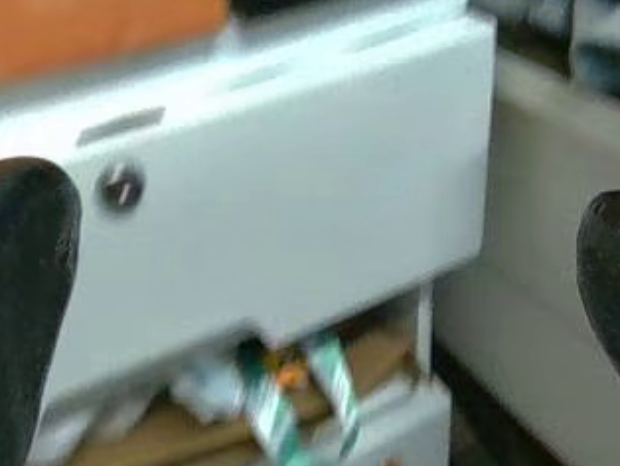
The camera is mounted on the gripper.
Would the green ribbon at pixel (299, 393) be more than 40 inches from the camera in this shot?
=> No.
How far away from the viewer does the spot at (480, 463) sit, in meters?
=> 0.63 meters.
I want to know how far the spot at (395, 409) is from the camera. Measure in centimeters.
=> 56 centimeters.
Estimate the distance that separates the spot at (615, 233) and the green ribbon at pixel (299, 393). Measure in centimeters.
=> 42 centimeters.
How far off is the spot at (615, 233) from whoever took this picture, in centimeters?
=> 10 centimeters.
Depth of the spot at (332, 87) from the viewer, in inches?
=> 15 inches.
